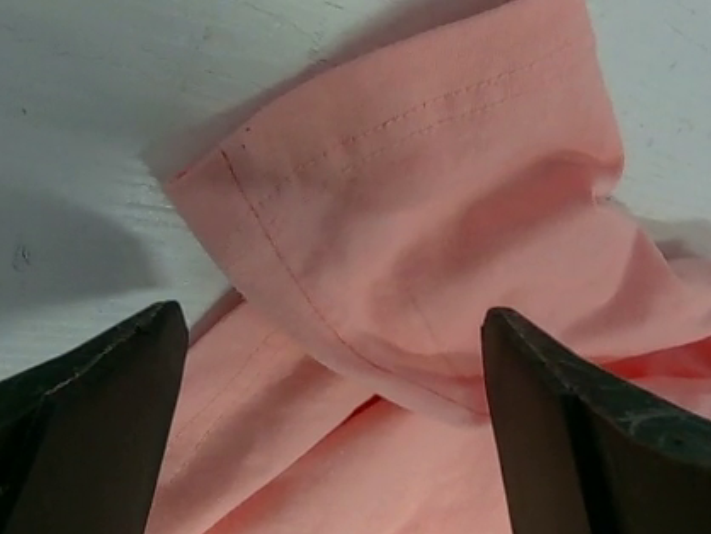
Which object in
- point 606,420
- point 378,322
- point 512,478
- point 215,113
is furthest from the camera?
point 378,322

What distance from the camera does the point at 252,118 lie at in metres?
0.143

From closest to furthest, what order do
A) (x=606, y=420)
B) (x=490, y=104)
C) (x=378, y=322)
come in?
(x=606, y=420) < (x=490, y=104) < (x=378, y=322)

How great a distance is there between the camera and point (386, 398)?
200mm

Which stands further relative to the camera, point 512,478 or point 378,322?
point 378,322

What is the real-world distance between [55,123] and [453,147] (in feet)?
0.298

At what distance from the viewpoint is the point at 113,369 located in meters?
0.108

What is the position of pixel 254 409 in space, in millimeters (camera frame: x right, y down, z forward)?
(-28, 39, 187)

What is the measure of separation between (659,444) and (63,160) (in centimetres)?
11.5

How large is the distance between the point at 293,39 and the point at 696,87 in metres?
0.151

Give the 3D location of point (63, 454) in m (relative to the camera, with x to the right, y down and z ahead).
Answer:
(-0.039, 0.025, 0.091)

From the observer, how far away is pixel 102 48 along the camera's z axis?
0.122 meters

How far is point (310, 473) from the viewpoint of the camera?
20.2 centimetres

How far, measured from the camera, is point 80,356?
10.9cm

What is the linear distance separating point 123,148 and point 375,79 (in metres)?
0.056

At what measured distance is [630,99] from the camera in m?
0.206

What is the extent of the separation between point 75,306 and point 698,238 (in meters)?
0.248

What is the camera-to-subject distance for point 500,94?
16.3cm

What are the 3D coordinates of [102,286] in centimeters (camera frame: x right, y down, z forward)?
(-5.7, 0.4, 15.2)

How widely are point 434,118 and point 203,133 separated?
0.179 ft

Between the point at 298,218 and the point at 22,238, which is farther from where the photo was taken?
the point at 298,218

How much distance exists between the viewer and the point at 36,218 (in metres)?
0.135

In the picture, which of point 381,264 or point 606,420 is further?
point 381,264
